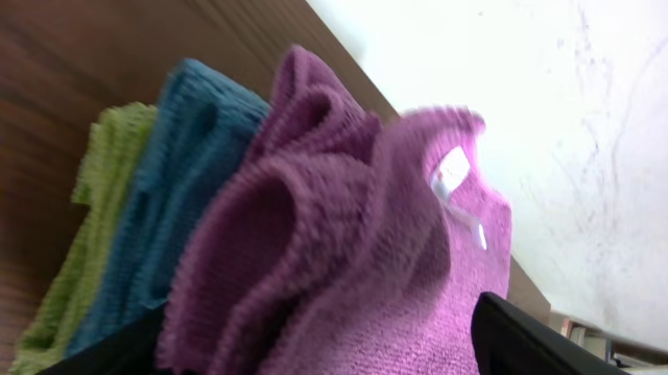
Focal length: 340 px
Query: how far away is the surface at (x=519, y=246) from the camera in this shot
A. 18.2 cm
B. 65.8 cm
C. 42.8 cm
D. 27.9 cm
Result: B
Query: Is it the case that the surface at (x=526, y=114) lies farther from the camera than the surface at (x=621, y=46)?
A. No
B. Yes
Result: B
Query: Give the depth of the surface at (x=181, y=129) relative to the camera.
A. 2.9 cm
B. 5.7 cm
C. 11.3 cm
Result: C
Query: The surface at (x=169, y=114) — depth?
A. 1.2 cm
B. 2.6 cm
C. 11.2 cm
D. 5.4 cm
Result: C
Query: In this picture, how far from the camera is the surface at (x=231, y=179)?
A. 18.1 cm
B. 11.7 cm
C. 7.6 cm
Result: B
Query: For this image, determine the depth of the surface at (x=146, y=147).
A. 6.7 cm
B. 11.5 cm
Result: B
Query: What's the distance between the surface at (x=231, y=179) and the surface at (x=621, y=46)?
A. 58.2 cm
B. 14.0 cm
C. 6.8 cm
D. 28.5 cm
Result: D
